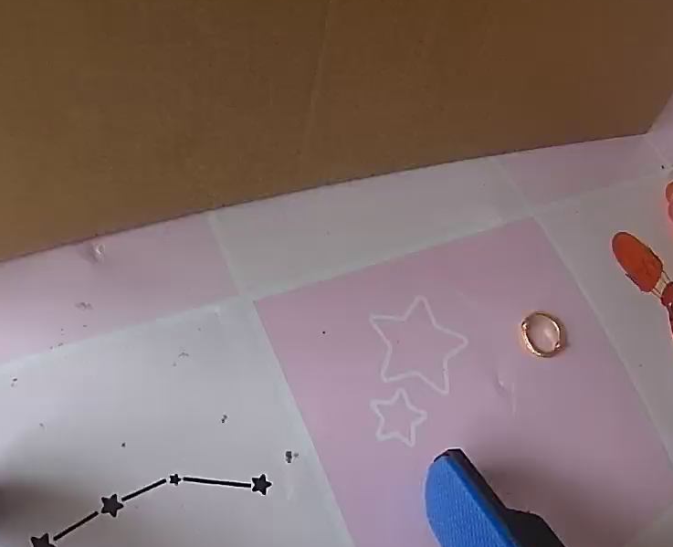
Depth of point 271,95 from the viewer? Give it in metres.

~0.12 m

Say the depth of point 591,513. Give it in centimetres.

~12 cm

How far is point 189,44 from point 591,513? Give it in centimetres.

~14 cm

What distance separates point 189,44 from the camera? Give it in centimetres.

~10 cm

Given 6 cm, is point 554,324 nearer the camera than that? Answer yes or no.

no

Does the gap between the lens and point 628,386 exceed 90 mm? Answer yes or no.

yes

